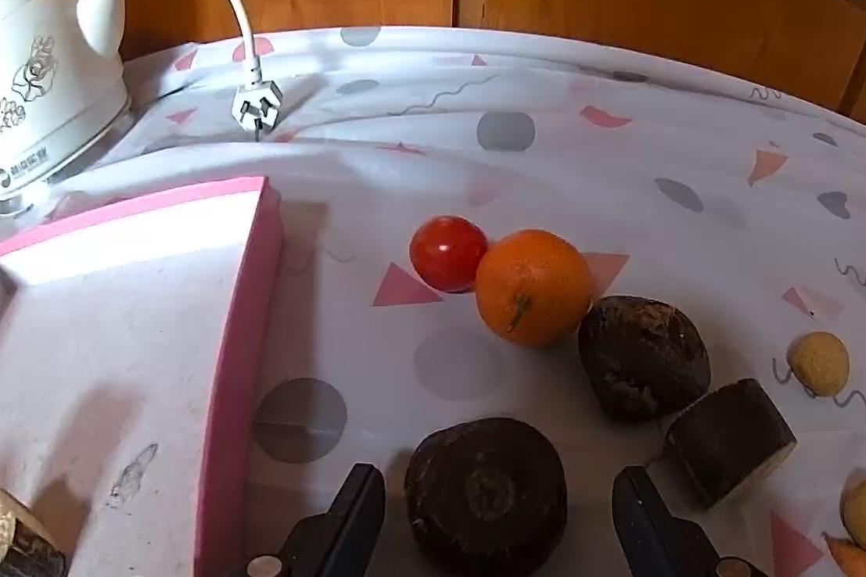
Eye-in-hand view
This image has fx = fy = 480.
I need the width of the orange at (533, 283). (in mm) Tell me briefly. The orange at (533, 283) is approximately 38 mm in width.
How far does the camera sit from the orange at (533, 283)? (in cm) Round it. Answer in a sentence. Relative to the camera, the orange at (533, 283) sits at a depth of 15 cm.
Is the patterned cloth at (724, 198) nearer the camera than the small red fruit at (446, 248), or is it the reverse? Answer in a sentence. Between the patterned cloth at (724, 198) and the small red fruit at (446, 248), the lens is nearest to the small red fruit.
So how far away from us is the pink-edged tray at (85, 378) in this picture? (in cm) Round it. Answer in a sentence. In this image, the depth of the pink-edged tray at (85, 378) is roughly 14 cm.
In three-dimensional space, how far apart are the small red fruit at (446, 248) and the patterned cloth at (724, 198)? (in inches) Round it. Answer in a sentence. The real-world distance between the small red fruit at (446, 248) and the patterned cloth at (724, 198) is approximately 7 in.
